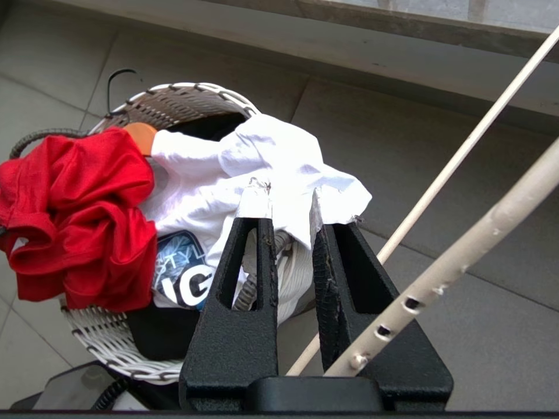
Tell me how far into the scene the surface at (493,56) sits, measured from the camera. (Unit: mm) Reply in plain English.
From where the picture was taken, the surface at (493,56) is about 463 millimetres away.

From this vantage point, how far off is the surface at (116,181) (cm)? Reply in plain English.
In camera coordinates, the surface at (116,181) has a depth of 41.8 centimetres.

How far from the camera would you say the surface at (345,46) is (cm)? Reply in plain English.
Seen from the camera, the surface at (345,46) lies at a depth of 57.9 centimetres.

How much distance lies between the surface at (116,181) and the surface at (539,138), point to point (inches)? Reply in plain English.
Measured in 3D, the distance from the surface at (116,181) to the surface at (539,138) is 22.8 inches.

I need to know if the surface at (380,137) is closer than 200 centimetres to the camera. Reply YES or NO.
YES

